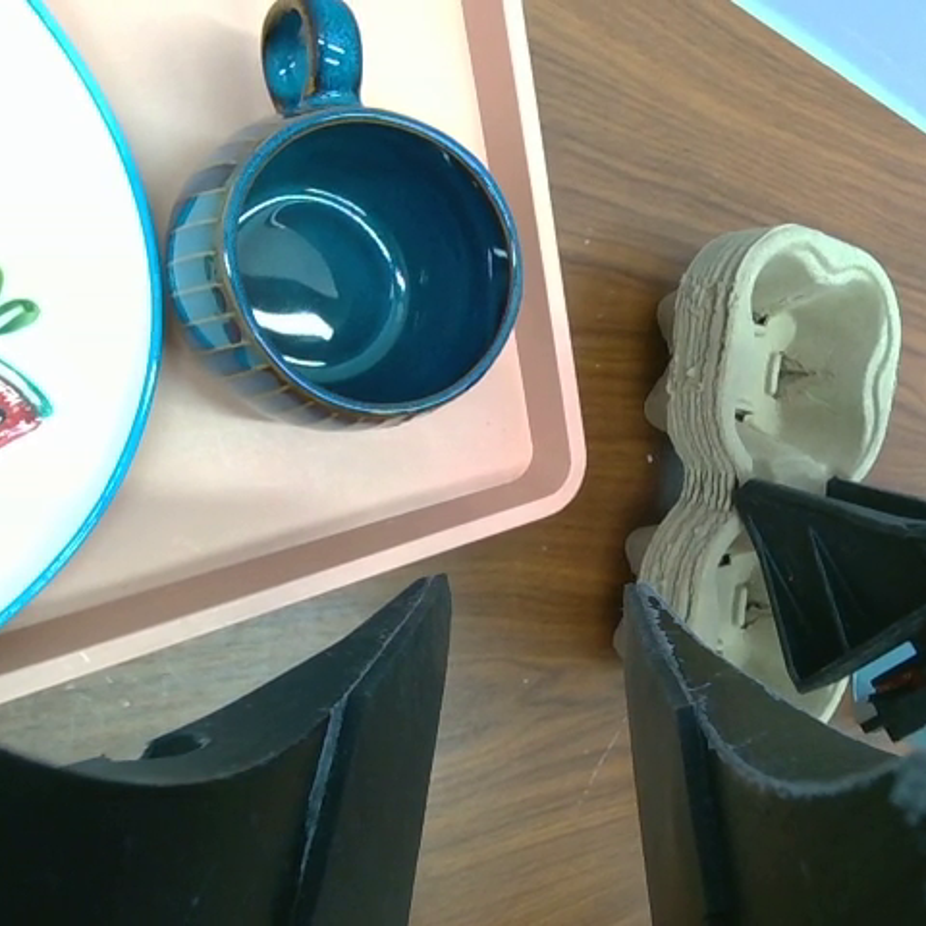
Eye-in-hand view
From the look of it, the small white dish near <51, 242> is 182 millimetres from the camera.
The pink tray near <244, 516> lies ahead of the gripper tips, along the gripper axis, by 63 millimetres.
The side offset from the fingertips to the pink tray near <244, 516> works out to 94 millimetres left.
